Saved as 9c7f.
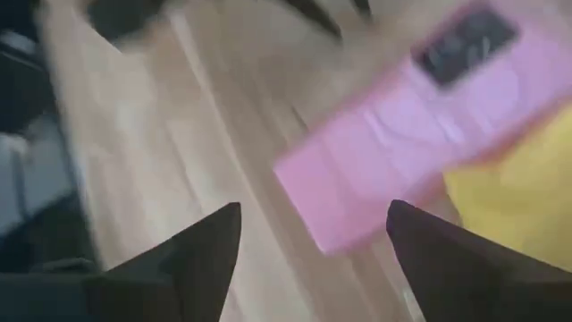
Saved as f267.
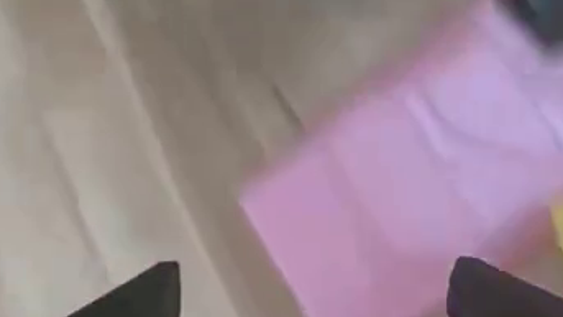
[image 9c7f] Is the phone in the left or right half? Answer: right
